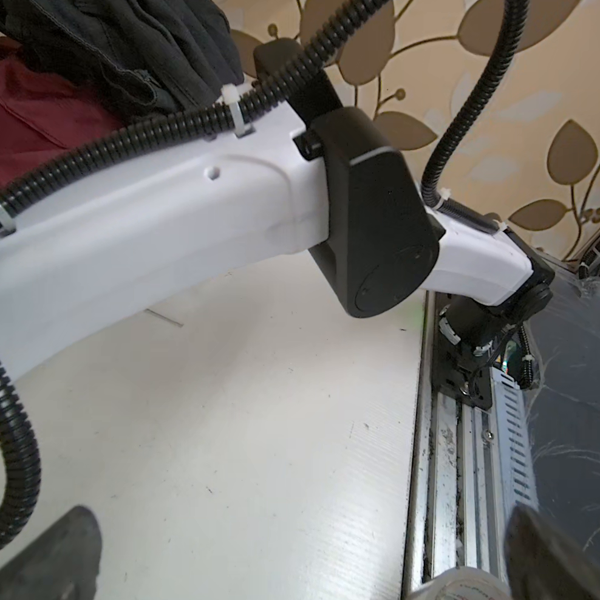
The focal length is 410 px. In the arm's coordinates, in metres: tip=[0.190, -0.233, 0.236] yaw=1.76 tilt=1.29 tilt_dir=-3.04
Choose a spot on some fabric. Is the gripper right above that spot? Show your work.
Fabric: at (125, 26)
Spot straight below the gripper: below the picture
Error right in the picture ≈ -0.159 m
Error up in the picture ≈ 0.411 m
Picture right, in the arm's axes = (cos(yaw), sin(yaw)) = (cos(1.76), sin(1.76)) = (-0.188, 0.982)
Picture up, in the arm's axes = (-sin(yaw), cos(yaw)) = (-0.982, -0.188)
Move = error right × picture right + error up × picture up = -0.159 × (-0.188, 0.982) + 0.411 × (-0.982, -0.188) = (-0.374, -0.233) m
New position = tip + move = (0.190, -0.233) + (-0.374, -0.233) = (-0.184, -0.466) m
Length of the move = √((-0.374)² + (-0.233)²) = 0.441 m
Lined up (within 0.02 m)? 0.441 ≥ 0.02, so no
